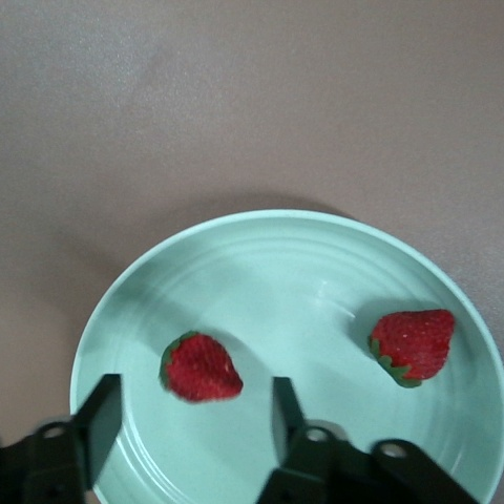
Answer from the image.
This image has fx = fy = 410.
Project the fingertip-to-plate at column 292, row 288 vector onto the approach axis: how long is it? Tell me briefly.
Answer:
Close to 3.5 centimetres.
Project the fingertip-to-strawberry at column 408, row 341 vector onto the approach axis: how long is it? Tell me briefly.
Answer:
Close to 1.1 centimetres.
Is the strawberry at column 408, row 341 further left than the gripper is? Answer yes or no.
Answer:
no
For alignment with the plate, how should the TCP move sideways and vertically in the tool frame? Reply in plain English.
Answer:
4.4 centimetres to the right and 4.4 centimetres up in the tool frame.
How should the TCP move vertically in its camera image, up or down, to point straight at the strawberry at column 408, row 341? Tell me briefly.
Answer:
Move up in the image.
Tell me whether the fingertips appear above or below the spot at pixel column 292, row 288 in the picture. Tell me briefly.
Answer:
In the picture, the fingertips are below the spot at pixel column 292, row 288.
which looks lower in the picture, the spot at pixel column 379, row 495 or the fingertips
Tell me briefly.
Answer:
The spot at pixel column 379, row 495 is lower in the picture.
